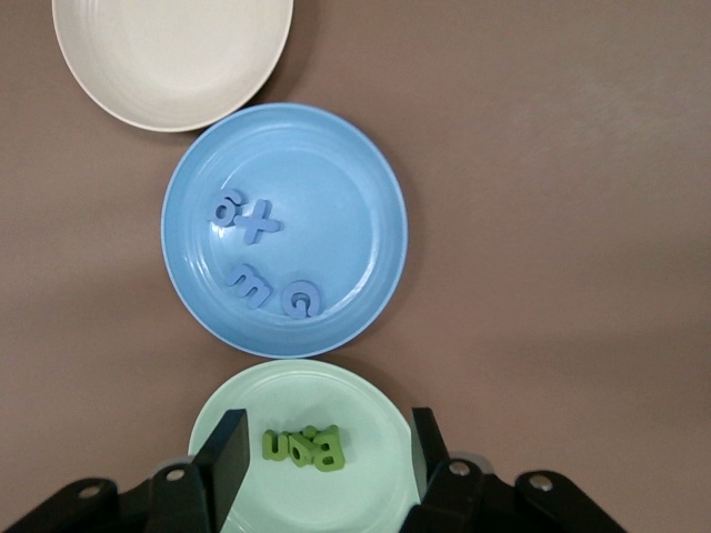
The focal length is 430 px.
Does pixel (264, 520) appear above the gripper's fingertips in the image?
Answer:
No.
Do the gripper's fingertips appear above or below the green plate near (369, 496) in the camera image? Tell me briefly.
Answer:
In the camera image, the gripper's fingertips are above the green plate near (369, 496).
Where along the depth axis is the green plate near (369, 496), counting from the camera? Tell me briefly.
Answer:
Around 36.6 cm.
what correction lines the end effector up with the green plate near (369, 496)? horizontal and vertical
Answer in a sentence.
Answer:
2.2 cm to the right and 15.8 cm down should do it.
